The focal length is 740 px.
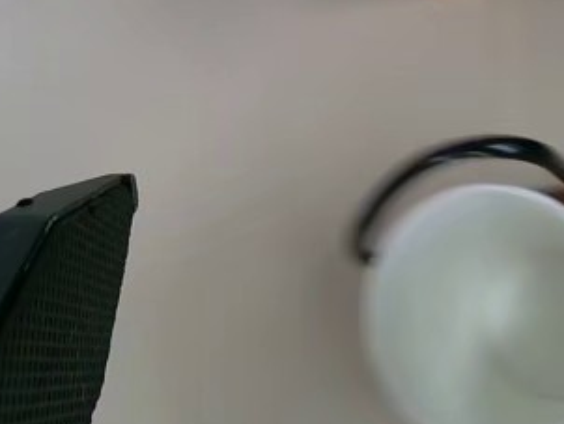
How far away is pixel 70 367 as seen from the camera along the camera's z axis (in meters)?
0.080

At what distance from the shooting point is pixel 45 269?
0.073m

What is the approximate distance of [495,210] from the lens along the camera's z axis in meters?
0.224

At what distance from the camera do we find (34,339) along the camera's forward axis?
0.234 feet

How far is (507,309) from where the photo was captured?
291 mm

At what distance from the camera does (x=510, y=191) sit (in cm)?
20.4
